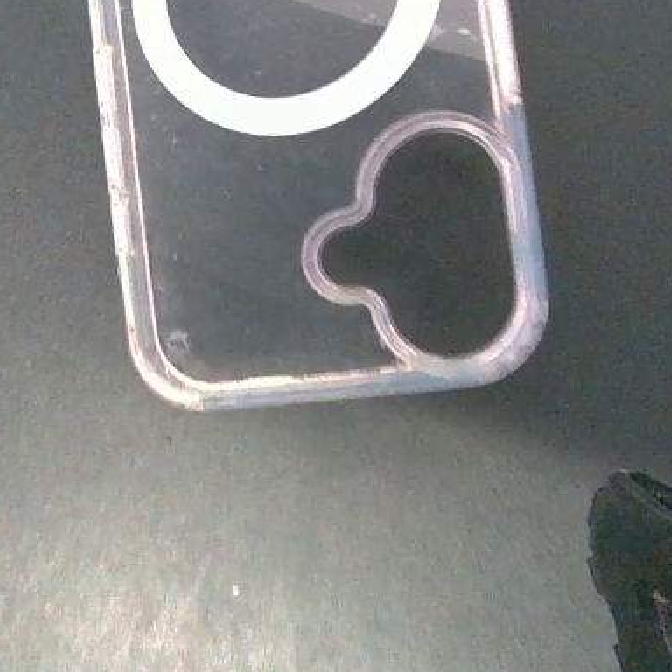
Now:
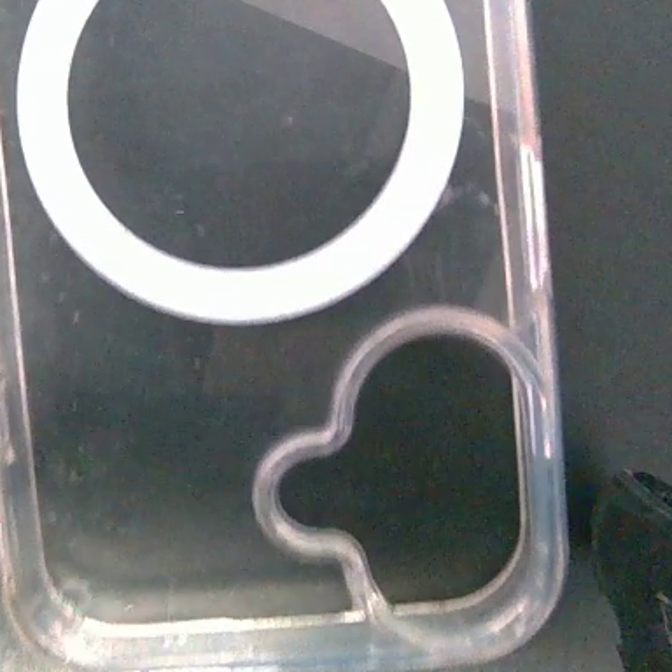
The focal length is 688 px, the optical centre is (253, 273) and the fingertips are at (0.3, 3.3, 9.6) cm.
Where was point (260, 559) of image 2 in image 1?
[311, 324]
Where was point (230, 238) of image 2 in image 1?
[279, 77]
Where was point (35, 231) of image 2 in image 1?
[146, 86]
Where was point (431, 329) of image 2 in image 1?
[428, 128]
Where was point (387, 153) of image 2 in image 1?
[388, 5]
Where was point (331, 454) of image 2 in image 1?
[357, 224]
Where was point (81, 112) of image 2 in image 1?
out of view
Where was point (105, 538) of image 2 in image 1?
[198, 301]
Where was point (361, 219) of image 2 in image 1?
[371, 53]
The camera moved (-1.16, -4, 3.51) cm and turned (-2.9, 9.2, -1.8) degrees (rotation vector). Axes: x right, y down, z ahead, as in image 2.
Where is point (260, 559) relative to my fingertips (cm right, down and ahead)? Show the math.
Same point in image 1: (311, 324)
Lens distortion: small
With the camera's turn undone = (311, 324) rotated by (2.9, -9.2, 1.8) degrees = (199, 289)
Parallax in y = 289 − 559 = -270 px
Pixels from centre = 289 − 273 = 16 px
Depth = (focal length × move down − pixels from centre × move ahead) ÷ parallax = (688 × (-4) − 16 × 3.51) ÷ (-270) = (-2752 − 56.16) ÷ (-270) = -2808.16 ÷ (-270) = 10.4 cm
Right of the camera = (x − centre x) × depth ÷ focal length = (260 − 253) × 10.4 ÷ 688 = 0.1 cm
Down from the camera = (y − centre y) × depth ÷ focal length = (559 − 273) × 10.4 ÷ 688 = 4.3 cm
From the fingertips = (right, down, depth) − fingertips = (0.1, 4.3, 10.4) − (0.3, 3.3, 9.6) = (-0.2, 1.0, 0.8) cm
Between the fingers? maybe
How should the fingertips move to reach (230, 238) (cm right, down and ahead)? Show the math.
Same point in image 1: (279, 77)
Lens distortion: small
With the camera's turn undone = (279, 77) rotated by (2.9, -9.2, 1.8) degrees = (174, 37)
Parallax in y = 37 − 238 = -201 px
Pixels from centre = 37 − 273 = -236 px
Depth = (focal length × move down − pixels from centre × move ahead) ÷ parallax = (688 × (-4) − (-236) × 3.51) ÷ (-201) = (-2752 − (-828.36)) ÷ (-201) = -1923.64 ÷ (-201) = 9.6 cm
Right of the camera = (x − centre x) × depth ÷ focal length = (230 − 253) × 9.6 ÷ 688 = -0.3 cm
Down from the camera = (y − centre y) × depth ÷ focal length = (238 − 273) × 9.6 ÷ 688 = -0.5 cm
From the fingertips = (right, down, depth) − fingertips = (-0.3, -0.5, 9.6) − (0.3, 3.3, 9.6) = (-0.6, -3.8, 0.0) cm
Between the fingers? no
